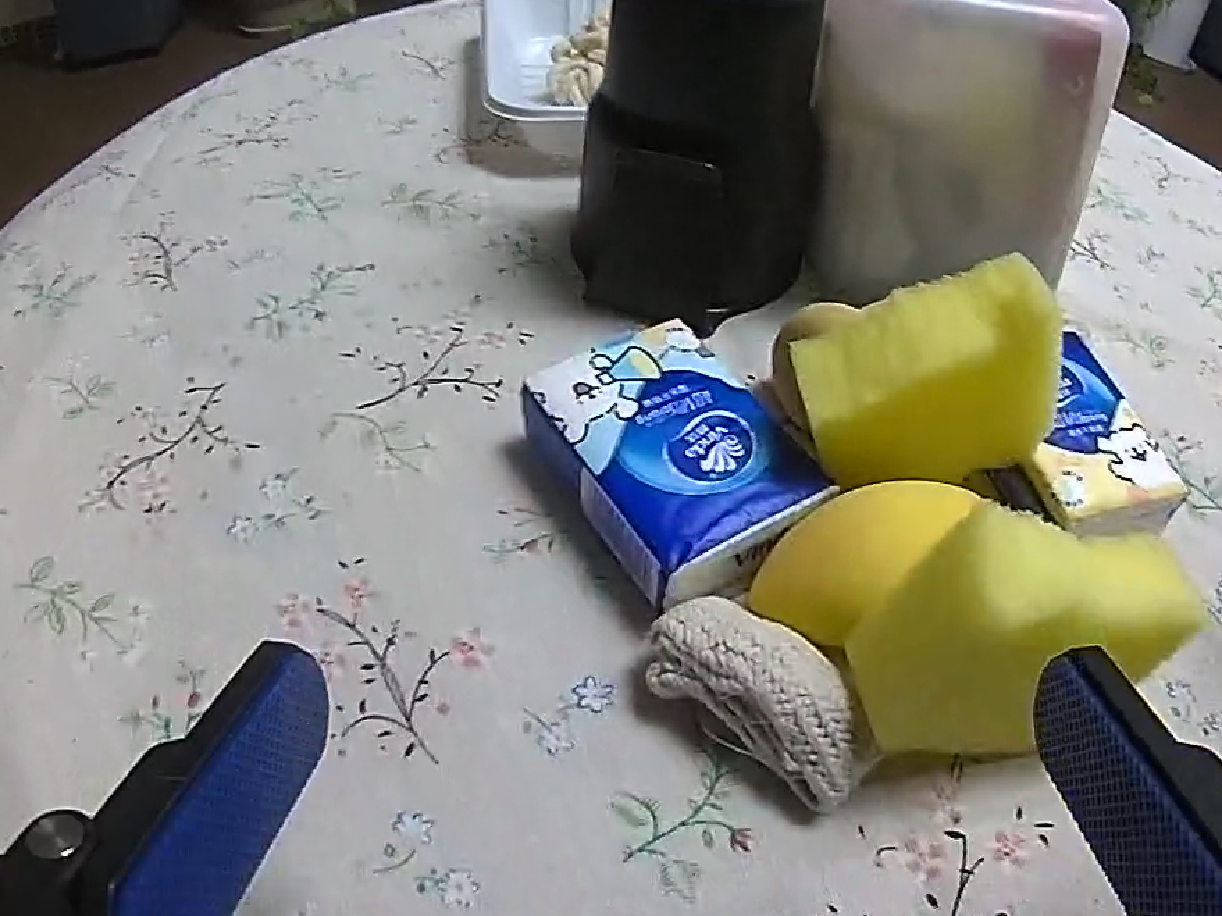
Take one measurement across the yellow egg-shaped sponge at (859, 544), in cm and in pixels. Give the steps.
Actual span ≈ 4.8 cm
Edges: (781, 622), (925, 480)
Apparent span = sqrt((925 - 781)^2 + (622 - 480)^2) = 202 px
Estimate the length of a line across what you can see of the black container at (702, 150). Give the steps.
Actual span ≈ 8.0 cm
Edges: (589, 115), (821, 154)
Apparent span = sqrt((821 - 589)^2 + (154 - 115)^2) = 235 px
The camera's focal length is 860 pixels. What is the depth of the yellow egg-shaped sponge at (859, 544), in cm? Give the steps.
Distance from the camera = focal length * actual span / apparent span = 860 * 4.8 / 202 = 20.4 cm
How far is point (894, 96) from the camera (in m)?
0.256
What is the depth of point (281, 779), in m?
0.093
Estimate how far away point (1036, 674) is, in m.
0.150
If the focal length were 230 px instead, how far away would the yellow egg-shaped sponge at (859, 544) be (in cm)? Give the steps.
Distance from the camera = focal length * actual span / apparent span = 230 * 4.8 / 202 = 5.5 cm
